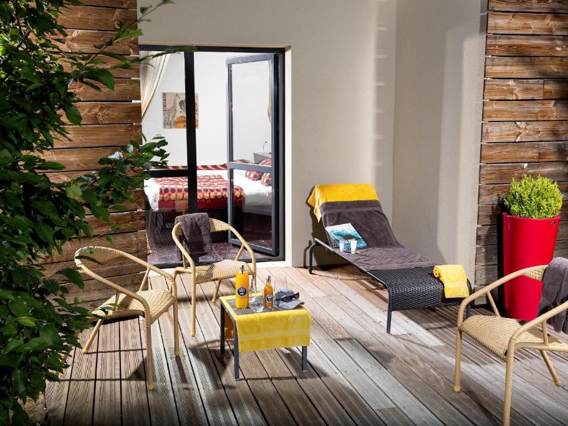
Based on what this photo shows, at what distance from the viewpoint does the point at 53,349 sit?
1482 millimetres

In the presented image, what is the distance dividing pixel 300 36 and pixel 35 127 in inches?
195

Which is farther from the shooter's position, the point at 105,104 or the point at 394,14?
the point at 394,14

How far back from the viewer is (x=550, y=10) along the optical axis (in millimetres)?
4847

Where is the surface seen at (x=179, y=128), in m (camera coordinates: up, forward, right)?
(0.89, 6.30, -1.10)

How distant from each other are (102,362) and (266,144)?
3286 mm

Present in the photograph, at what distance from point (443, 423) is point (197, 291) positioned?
9.67 ft

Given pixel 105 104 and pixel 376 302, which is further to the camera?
pixel 376 302

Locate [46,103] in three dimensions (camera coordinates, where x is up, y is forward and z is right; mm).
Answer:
(276, 1494, -597)

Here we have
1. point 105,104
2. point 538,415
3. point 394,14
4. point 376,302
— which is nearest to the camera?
point 538,415

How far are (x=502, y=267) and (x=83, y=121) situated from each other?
3.58 metres

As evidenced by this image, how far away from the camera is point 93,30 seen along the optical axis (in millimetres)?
4304

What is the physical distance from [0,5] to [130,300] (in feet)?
9.24

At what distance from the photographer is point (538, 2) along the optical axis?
4.80 m

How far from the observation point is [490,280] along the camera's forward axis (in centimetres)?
509

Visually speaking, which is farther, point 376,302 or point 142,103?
point 142,103

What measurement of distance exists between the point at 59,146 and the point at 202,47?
7.31 ft

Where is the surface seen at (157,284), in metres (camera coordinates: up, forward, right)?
(-0.70, 5.85, -1.24)

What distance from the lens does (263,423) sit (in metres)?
3.24

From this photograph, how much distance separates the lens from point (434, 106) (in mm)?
5635

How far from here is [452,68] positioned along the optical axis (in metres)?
5.25

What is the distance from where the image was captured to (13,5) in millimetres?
1625

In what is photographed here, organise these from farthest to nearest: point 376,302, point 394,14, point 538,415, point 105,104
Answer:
point 394,14 > point 376,302 > point 105,104 > point 538,415
